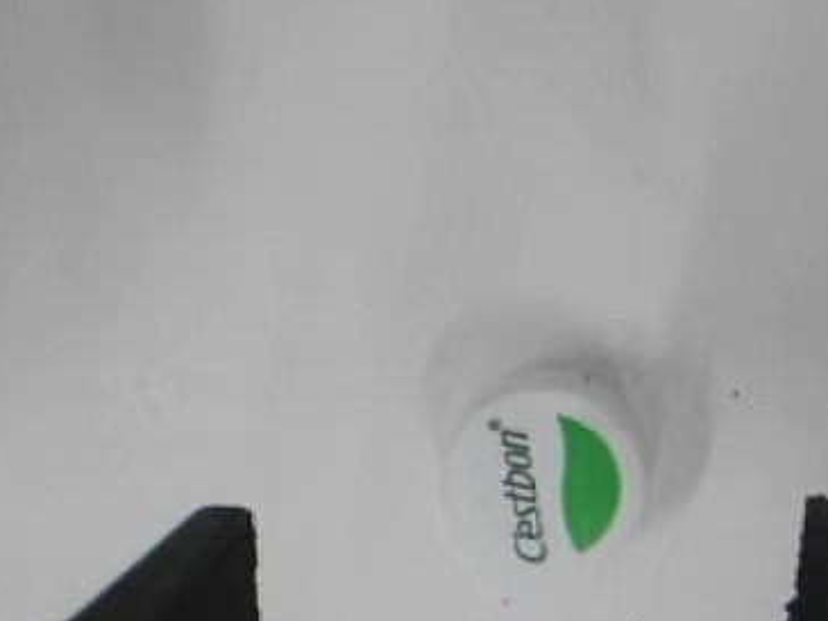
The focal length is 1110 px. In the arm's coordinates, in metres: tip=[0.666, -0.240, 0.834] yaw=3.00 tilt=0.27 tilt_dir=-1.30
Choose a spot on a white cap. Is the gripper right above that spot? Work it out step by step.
White cap: at (543, 468)
Going straight down, the gripper lands at: (558, 464)
Error right in the picture ≈ -0.003 m
Error up in the picture ≈ 0.000 m
Picture right, in the arm's axes = (cos(yaw), sin(yaw)) = (cos(3.00), sin(3.00)) = (-0.990, 0.141)
Picture up, in the arm's axes = (-sin(yaw), cos(yaw)) = (-0.141, -0.990)
Move = error right × picture right + error up × picture up = -0.003 × (-0.990, 0.141) + 0.000 × (-0.141, -0.990) = (0.003, 0.000) m
New position = tip + move = (0.666, -0.240) + (0.003, 0.000) = (0.669, -0.240) m
Length of the move = √(0.003² + 0.000²) = 0.003 m
Lined up (within 0.02 m)? 0.003 < 0.02, so yes
